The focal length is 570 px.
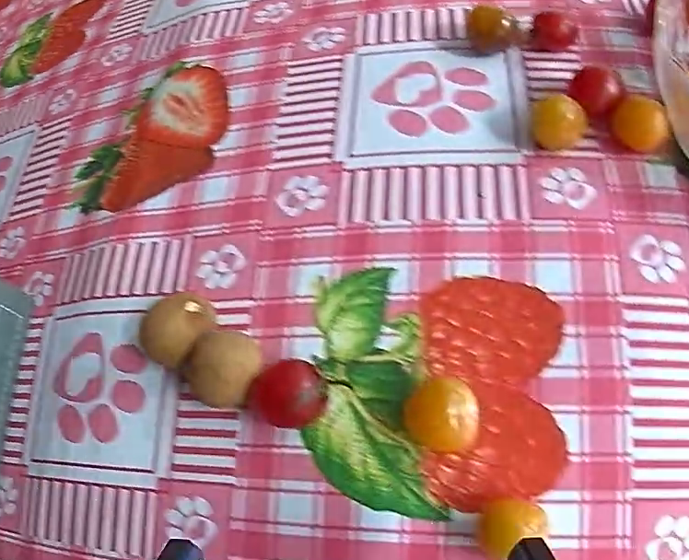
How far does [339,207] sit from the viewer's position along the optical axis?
210mm

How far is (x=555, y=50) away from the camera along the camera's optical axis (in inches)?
8.66

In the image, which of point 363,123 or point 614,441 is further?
point 363,123

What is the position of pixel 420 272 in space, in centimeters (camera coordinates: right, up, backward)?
(2.5, 0.3, -19.2)

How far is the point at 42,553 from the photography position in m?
0.180

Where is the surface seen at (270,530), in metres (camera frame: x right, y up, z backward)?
(-0.024, -0.078, -0.166)

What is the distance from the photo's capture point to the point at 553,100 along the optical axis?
0.618 ft

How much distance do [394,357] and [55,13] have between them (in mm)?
370

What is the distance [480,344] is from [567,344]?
0.028m

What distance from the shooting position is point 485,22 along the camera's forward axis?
0.216 metres

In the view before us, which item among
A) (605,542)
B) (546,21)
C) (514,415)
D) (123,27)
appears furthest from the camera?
(123,27)

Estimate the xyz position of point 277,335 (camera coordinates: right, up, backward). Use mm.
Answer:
(-23, -19, -194)

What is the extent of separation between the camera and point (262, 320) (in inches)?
7.81

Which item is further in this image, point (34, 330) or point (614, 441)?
point (34, 330)

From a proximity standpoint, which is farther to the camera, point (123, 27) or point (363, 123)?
point (123, 27)

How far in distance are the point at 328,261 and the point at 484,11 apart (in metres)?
0.126

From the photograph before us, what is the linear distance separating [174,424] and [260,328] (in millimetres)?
46

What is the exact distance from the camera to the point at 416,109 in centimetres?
22.3

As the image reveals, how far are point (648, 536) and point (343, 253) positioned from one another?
138 mm

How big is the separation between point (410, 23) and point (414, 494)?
206mm

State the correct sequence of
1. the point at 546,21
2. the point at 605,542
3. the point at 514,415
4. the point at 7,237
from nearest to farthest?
the point at 605,542 < the point at 514,415 < the point at 546,21 < the point at 7,237

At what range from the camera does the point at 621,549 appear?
139mm

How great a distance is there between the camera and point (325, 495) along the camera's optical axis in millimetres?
167
